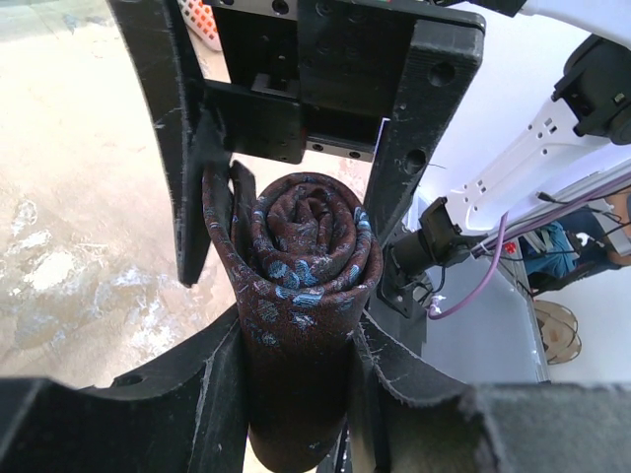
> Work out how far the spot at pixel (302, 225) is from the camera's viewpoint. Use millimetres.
Close to 111 millimetres.
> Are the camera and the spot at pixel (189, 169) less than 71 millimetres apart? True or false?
False.
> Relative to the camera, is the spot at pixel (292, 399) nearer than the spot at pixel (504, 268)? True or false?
True.
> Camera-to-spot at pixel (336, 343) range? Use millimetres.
I'd estimate 104 millimetres.
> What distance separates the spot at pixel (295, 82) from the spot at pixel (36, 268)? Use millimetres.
243 millimetres or so.
